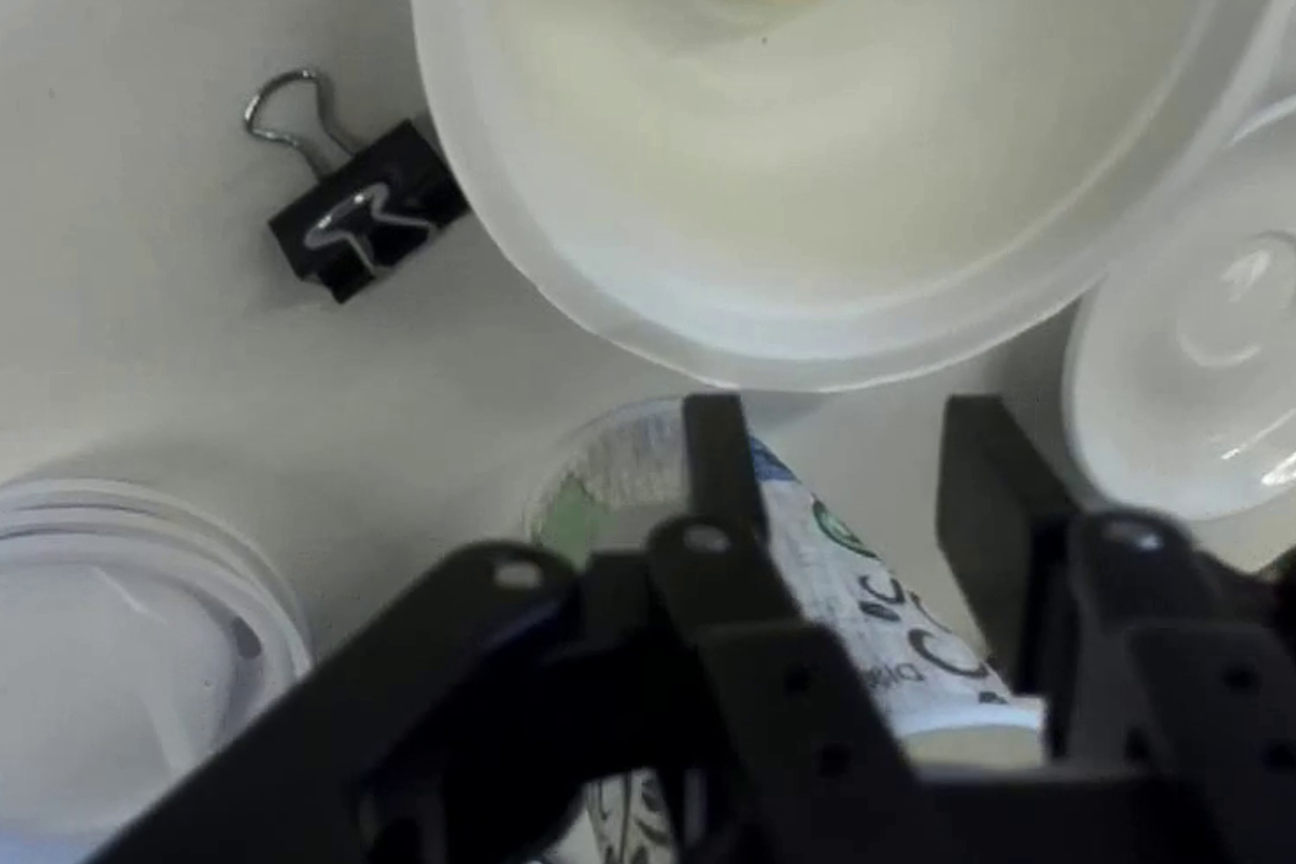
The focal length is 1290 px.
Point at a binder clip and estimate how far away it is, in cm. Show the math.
Position in the image: (381, 200)
Opposite edges: (269, 79), (399, 259)
Apparent size = sqrt((399 - 269)^2 + (259 - 79)^2) = 222 px
Physical size ≈ 4.0 cm
Distance = focal length * physical size / apparent size = 1290 * 4.0 / 222 = 23.2 cm
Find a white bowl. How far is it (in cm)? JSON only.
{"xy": [813, 186], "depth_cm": 24.2}
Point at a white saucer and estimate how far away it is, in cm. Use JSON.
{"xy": [1259, 327], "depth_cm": 32.7}
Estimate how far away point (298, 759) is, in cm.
9.5
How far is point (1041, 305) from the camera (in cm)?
22.8
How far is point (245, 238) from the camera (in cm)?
23.8
